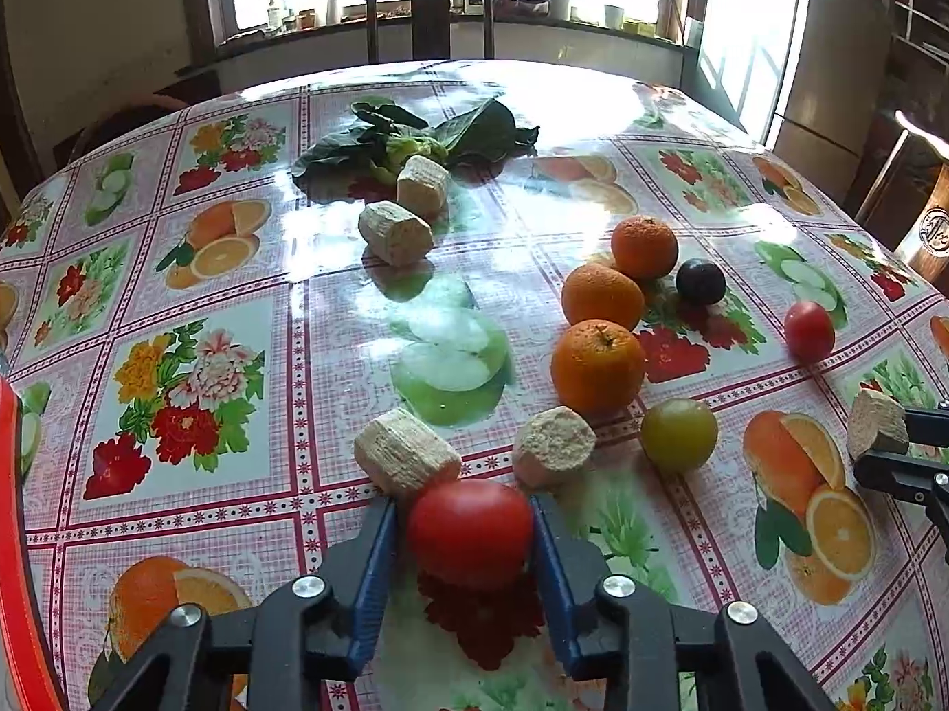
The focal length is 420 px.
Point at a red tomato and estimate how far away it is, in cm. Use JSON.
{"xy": [469, 531], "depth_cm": 10.2}
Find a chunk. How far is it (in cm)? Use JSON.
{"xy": [397, 237], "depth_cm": 19.2}
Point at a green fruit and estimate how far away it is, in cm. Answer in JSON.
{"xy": [679, 432], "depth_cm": 12.7}
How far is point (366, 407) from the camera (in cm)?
15.5
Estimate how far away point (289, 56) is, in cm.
98.0
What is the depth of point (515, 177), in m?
0.263
